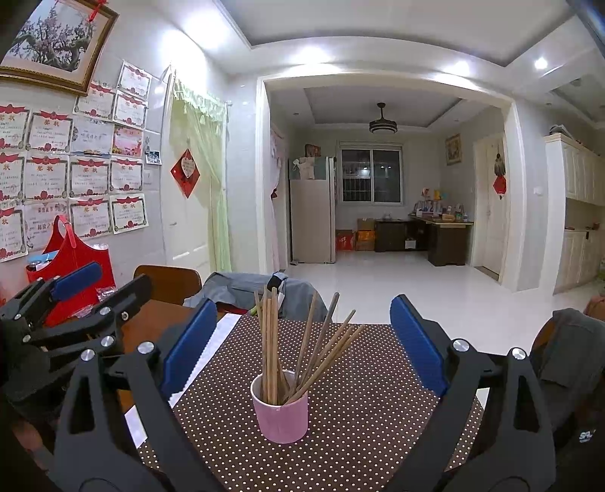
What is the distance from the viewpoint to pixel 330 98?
3.447 metres

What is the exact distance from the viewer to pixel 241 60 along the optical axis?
2210 millimetres

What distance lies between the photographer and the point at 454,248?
3.307 meters

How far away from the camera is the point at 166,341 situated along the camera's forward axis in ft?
0.244

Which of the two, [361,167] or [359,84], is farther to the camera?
[361,167]

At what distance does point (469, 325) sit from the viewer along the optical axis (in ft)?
5.547

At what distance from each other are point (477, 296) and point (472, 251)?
108.5cm

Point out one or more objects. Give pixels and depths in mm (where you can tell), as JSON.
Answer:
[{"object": "wall certificates", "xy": [91, 178]}, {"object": "chopsticks", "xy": [272, 348]}, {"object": "cup", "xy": [281, 418], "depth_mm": 259}]

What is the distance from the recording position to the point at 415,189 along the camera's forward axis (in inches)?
177.70

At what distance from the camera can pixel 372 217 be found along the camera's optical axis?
15.948 feet

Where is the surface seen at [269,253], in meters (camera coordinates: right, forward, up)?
(-0.450, 3.164, -0.234)

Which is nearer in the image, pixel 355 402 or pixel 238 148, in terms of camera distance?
pixel 355 402

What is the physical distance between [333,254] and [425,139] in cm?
319.9

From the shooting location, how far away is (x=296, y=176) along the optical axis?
432.1 cm

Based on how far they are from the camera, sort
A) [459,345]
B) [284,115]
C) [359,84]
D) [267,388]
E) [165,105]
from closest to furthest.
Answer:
[459,345] → [267,388] → [165,105] → [359,84] → [284,115]

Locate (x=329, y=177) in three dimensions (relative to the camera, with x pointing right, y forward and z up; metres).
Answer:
(0.477, 4.180, 1.070)

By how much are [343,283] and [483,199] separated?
8.307 feet

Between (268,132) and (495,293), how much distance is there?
12.145ft
